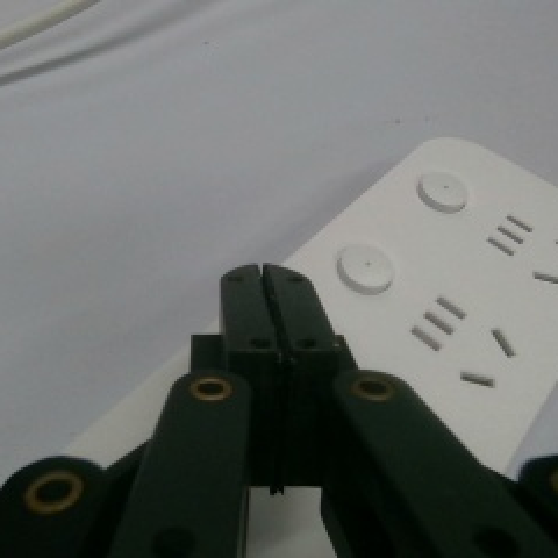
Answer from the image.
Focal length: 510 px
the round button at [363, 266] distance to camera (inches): 5.1
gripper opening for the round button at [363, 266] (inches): 0.6
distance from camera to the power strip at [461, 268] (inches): 5.3
